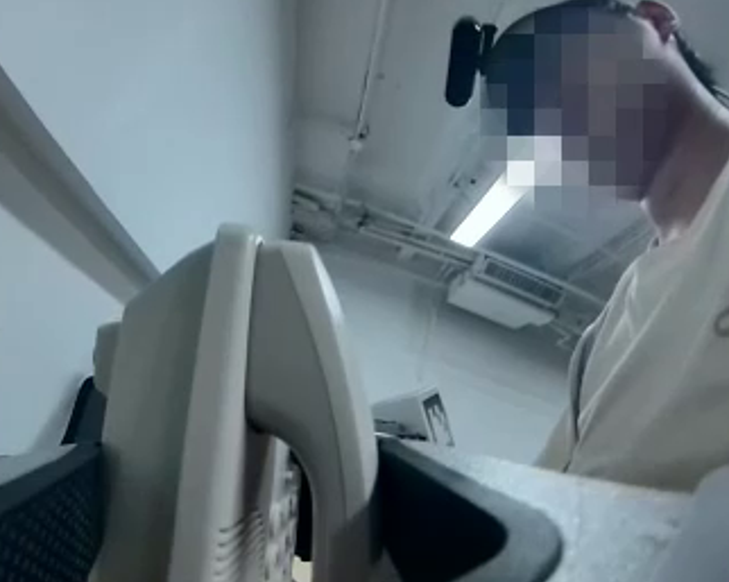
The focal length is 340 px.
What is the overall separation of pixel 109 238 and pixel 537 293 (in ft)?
11.103

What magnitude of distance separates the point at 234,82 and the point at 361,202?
1873 mm

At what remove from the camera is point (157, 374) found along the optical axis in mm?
88

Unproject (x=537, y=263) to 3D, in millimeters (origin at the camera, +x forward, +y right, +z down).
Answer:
(3324, 1659, -244)

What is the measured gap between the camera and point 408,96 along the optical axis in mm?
2167

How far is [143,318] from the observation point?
93mm

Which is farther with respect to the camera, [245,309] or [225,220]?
[225,220]

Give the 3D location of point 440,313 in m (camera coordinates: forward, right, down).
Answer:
(3.742, 0.799, 0.237)

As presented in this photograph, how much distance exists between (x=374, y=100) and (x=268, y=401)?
2.532 m

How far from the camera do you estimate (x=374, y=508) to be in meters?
0.093

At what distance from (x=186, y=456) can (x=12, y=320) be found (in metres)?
1.038

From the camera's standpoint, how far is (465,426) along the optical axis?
339.9cm

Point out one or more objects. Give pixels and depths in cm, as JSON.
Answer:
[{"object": "telephone", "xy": [238, 519], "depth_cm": 8.2}]

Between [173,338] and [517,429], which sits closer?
[173,338]

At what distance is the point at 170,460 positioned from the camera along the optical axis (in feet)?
0.269

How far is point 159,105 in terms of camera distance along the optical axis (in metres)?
0.781

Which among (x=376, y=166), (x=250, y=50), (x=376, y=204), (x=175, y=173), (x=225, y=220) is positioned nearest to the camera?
(x=175, y=173)

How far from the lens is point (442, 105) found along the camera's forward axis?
2.177 meters
